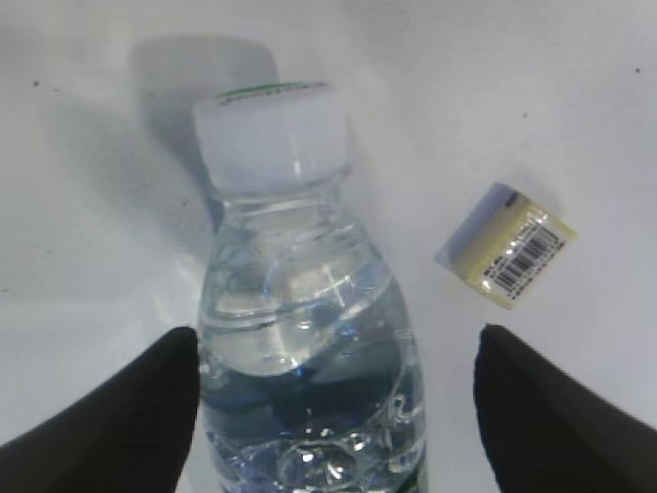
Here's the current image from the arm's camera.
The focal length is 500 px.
Question: how far is the small eraser in front of gripper along the direction its pointing
Give it in mm. A rough figure will do. Number only.
Answer: 39

Question: distance gripper fingertips→the bottle in mm? A rough figure will do. Number only.
Answer: 10

Question: What planar nudge makes the fingers point straight at the small eraser in mm? A rough figure will do.
Answer: 51 to the right / 10 up

